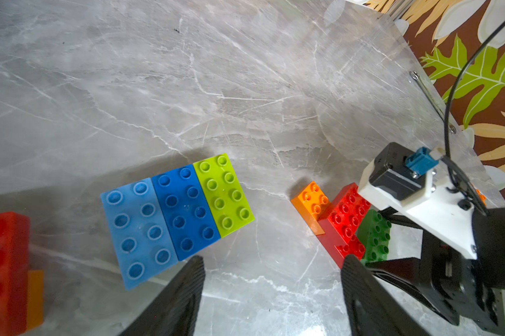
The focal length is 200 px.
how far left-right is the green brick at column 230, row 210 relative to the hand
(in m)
left by 0.036
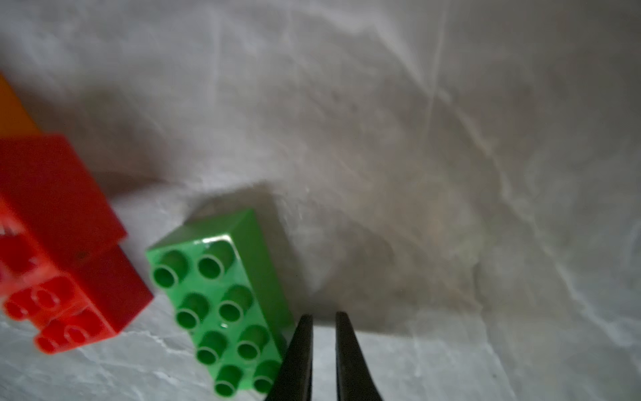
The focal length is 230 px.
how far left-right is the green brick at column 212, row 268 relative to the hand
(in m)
left by 0.035
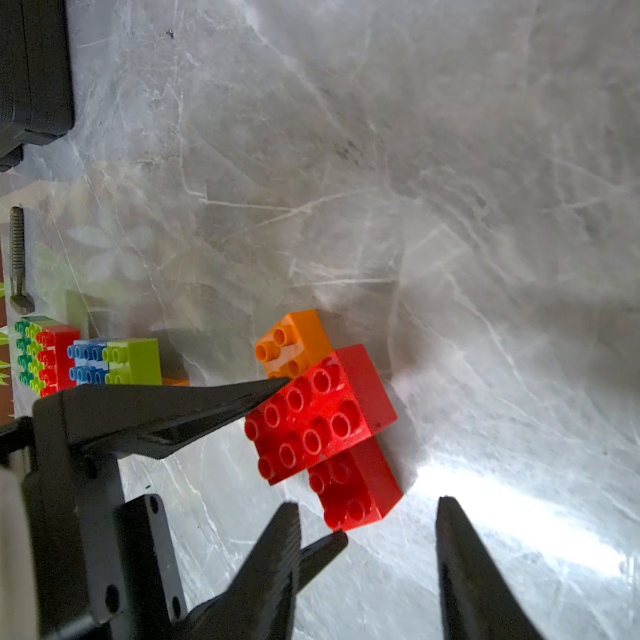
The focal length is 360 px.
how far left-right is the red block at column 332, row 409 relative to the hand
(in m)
left by 0.010
